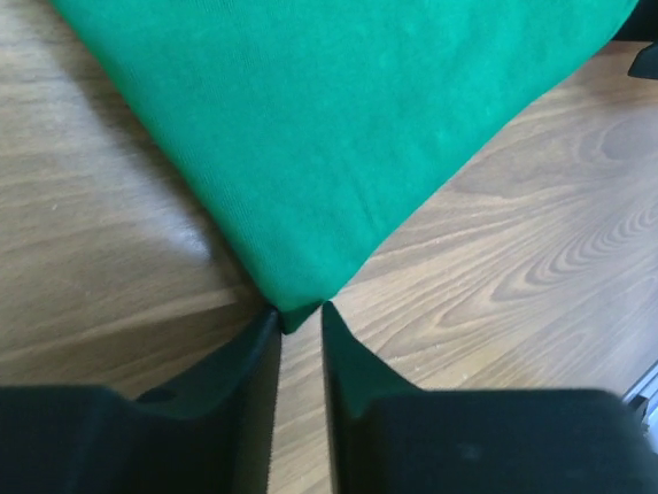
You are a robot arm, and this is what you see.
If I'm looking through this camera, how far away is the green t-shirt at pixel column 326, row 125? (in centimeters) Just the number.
13.1

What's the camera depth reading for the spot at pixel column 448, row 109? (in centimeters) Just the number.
15.7

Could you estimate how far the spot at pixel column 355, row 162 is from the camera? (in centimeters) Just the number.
14.0

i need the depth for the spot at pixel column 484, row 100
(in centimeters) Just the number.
16.6

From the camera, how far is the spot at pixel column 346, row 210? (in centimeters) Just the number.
14.3

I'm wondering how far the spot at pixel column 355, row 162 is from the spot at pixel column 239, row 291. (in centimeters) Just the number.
5.4

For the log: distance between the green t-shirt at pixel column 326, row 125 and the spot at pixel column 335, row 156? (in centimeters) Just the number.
1.0

